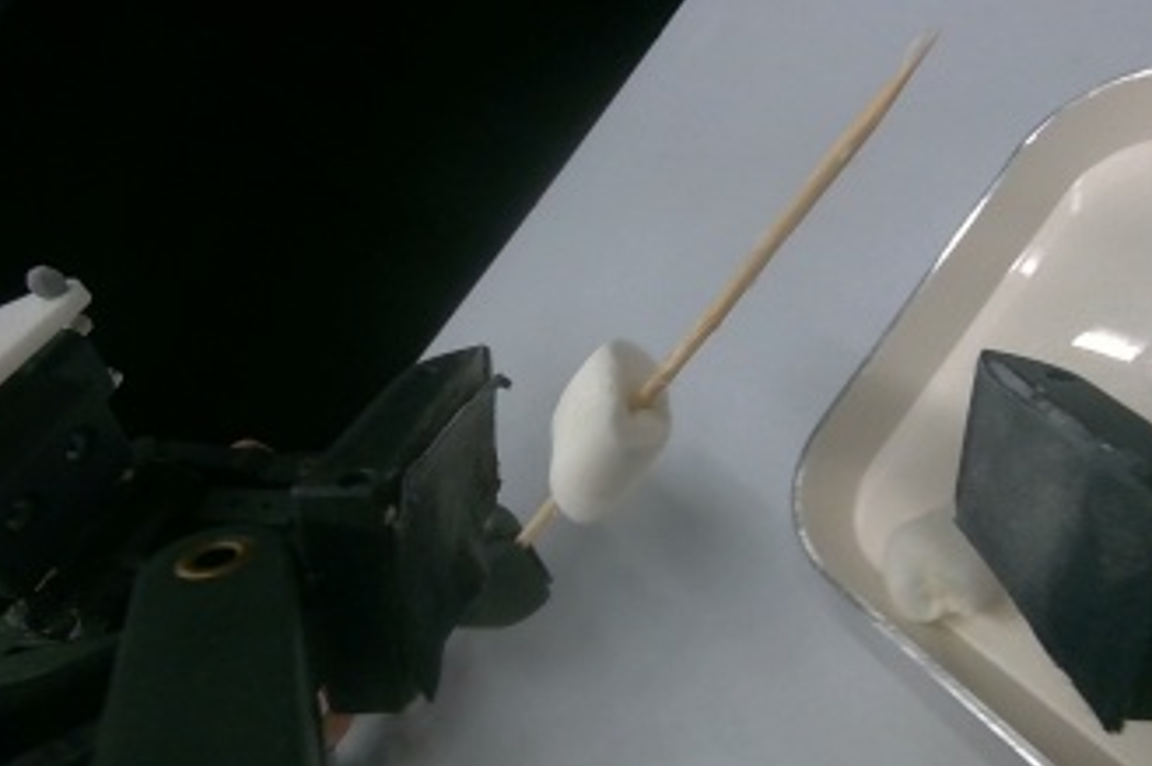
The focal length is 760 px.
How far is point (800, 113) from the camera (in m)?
0.32
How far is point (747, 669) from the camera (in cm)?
20.5
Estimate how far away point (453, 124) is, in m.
0.91
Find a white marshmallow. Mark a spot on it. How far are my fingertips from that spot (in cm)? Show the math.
Where the fingertips would meet: pixel (713, 407), depth: about 11.2 cm
White marshmallow: pixel (936, 571), depth: about 17.1 cm
Forward = object depth - fingertip depth = 17.1 - 11.2 = 5.9 cm
Right of the fingertips: about 5.5 cm
Down from the fingertips: about 4.1 cm
Distance = sqrt(forward^2 + right^2 + down^2) = sqrt(5.9^2 + 5.5^2 + 4.1^2) = 9.0 cm
